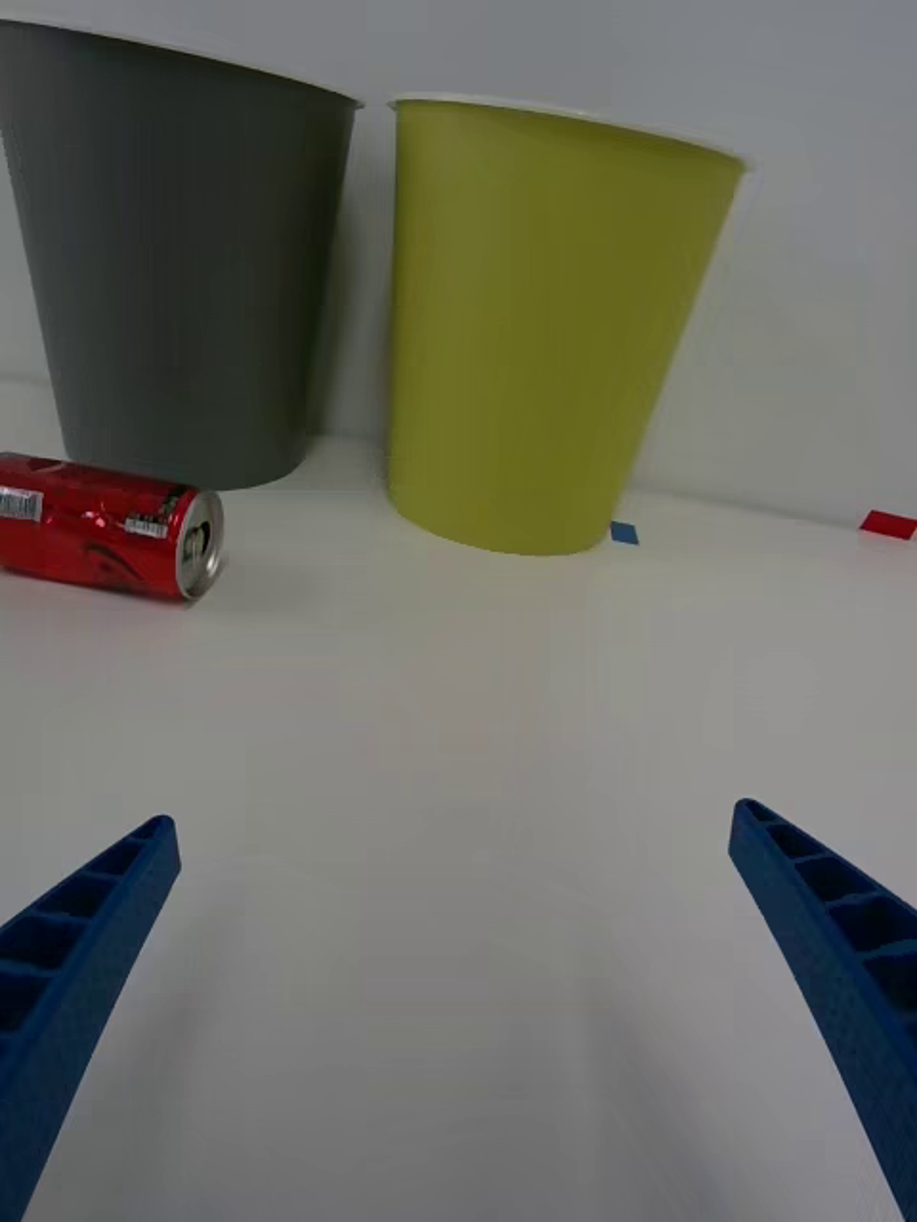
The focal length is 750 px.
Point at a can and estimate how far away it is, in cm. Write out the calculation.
Location: (96, 526)
Opposite edges: (97, 588), (117, 473)
Apparent size = sqrt((117 - 97)^2 + (588 - 473)^2) = 117 px
True size ≈ 5.4 cm
Depth = focal length * true size / apparent size = 750 * 5.4 / 117 = 34.6 cm
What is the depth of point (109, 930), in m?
0.114
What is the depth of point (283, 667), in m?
0.323
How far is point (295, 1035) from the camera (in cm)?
18.6
